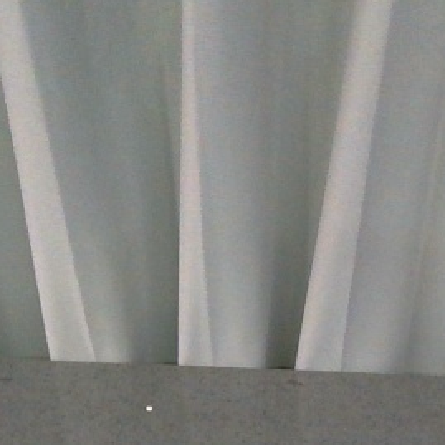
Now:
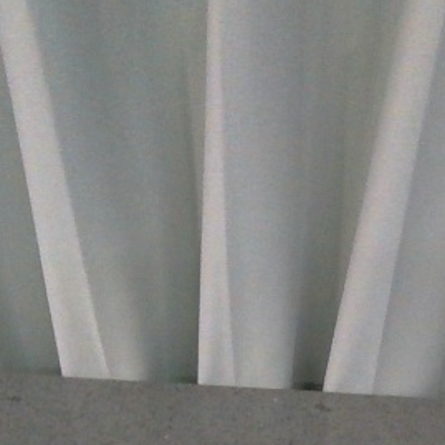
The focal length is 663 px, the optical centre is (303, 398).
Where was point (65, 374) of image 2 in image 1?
[53, 358]
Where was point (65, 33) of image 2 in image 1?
[55, 36]
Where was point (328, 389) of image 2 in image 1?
[299, 367]
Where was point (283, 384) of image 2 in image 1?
[258, 363]
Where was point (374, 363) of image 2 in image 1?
[342, 341]
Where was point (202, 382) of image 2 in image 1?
[182, 363]
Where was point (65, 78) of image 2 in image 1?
[55, 77]
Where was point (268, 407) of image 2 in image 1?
[244, 384]
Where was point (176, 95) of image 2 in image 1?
[155, 93]
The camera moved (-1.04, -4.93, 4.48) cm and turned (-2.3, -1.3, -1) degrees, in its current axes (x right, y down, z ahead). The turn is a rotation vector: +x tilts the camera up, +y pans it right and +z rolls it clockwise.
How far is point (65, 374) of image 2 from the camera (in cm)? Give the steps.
In image 1: (53, 358)
Lens distortion: small
Corrected for the turn = (53, 358) rotated by (2.3, 1.3, 1) degrees = (70, 327)
Shift in y = 327 - 374 = -47 px
Pixels from centre = 327 - 398 = -71 px
Depth = (focal length × move down - pixels from centre × move ahead) / shift = (663 × (-4.93) - (-71) × 4.48) / (-47) = (-3268.59 - (-318.08)) / (-47) = -2950.51 / (-47) = 62.8 cm
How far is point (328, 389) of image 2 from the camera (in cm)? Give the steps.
In image 1: (299, 367)
Lens distortion: small
Corrected for the turn = (299, 367) rotated by (2.3, 1.3, 1) degrees = (315, 340)
Shift in y = 340 - 389 = -49 px
Pixels from centre = 340 - 398 = -58 px
Depth = (focal length × move down - pixels from centre × move ahead) / shift = (663 × (-4.93) - (-58) × 4.48) / (-49) = (-3268.59 - (-259.84)) / (-49) = -3008.75 / (-49) = 61.4 cm
